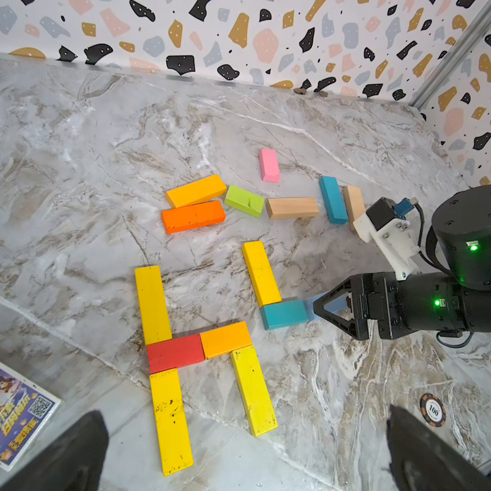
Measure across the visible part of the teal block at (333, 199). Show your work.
Actual span ≈ 9.3 cm
Edges: (327, 176), (340, 224)
Span in the image = √((340 − 327)² + (224 − 176)²) = 50 px
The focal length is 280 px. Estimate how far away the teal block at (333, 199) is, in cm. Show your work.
Distance = focal length × actual span ÷ span in the image = 280 × 9.3 ÷ 50 = 52.1 cm
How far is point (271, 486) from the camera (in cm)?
30.5
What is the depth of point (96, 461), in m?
0.089
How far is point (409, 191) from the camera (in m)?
0.608
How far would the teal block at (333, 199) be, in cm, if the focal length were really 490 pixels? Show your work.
Distance = focal length × actual span ÷ span in the image = 490 × 9.3 ÷ 50 = 91.1 cm
